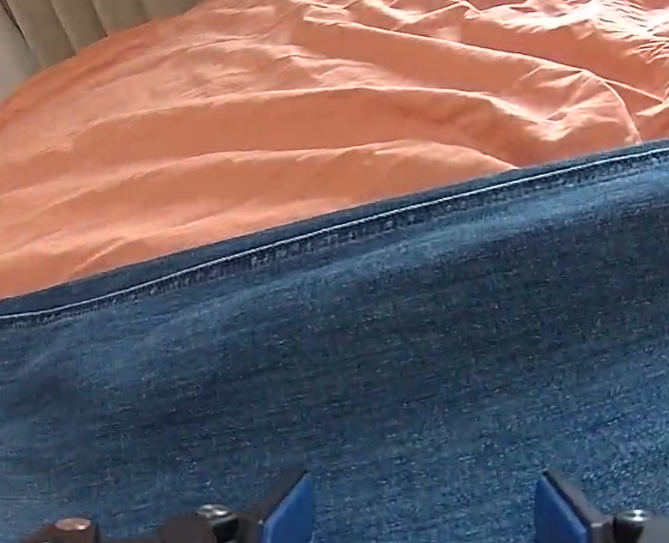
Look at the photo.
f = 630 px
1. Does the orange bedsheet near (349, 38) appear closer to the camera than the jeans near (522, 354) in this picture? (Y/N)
N.
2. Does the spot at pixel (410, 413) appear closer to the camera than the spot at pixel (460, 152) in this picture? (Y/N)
Y.
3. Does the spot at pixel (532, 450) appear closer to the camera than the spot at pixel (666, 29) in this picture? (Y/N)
Y.
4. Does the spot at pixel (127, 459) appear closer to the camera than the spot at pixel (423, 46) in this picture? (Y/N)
Y.
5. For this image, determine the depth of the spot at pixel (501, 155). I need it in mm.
Its depth is about 340 mm.
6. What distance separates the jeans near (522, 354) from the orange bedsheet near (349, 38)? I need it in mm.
About 446 mm.
